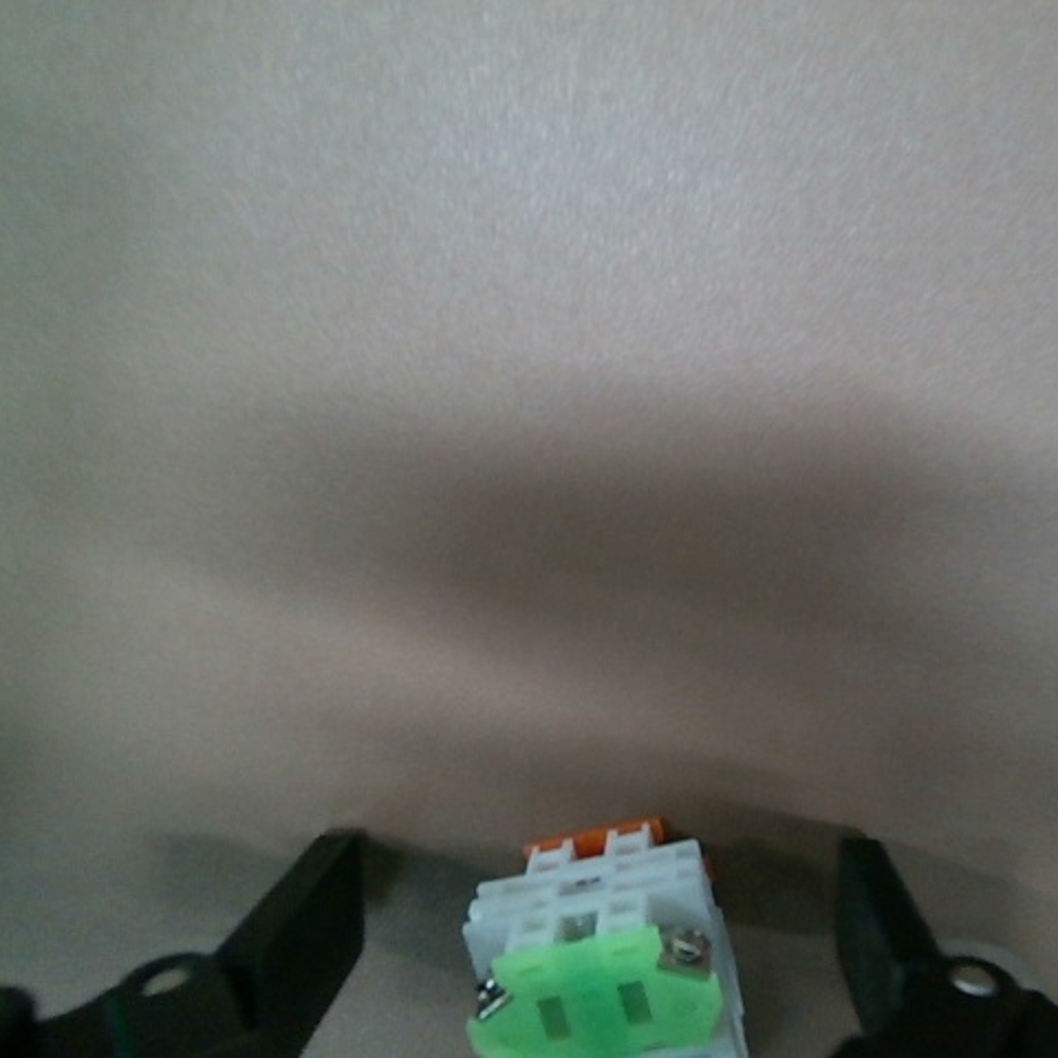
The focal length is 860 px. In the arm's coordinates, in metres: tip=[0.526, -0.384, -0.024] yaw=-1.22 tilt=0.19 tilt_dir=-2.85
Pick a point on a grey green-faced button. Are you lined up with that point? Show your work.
Grey green-faced button: at (602, 990)
Where the gripper would land: (601, 861)
Error right in the picture ≈ 0.003 m
Error up in the picture ≈ 0.008 m (measured in the arm's xy plane; from this camera angle, the point appears below the landing spot)
Picture right, in the arm's axes = (cos(yaw), sin(yaw)) = (cos(-1.22), sin(-1.22)) = (0.344, -0.939)
Picture up, in the arm's axes = (-sin(yaw), cos(yaw)) = (0.939, 0.344)
Move = error right · picture right + error up · picture up = 0.003 · (0.344, -0.939) + 0.008 · (0.939, 0.344) = (0.009, 0.000) m
Target = tip + move = (0.526, -0.384) + (0.009, 0.000) = (0.535, -0.384) m
Length of the move = √(0.009² + 0.000²) = 0.009 m
Lined up (within 0.02 m)? 0.009 < 0.02, so yes
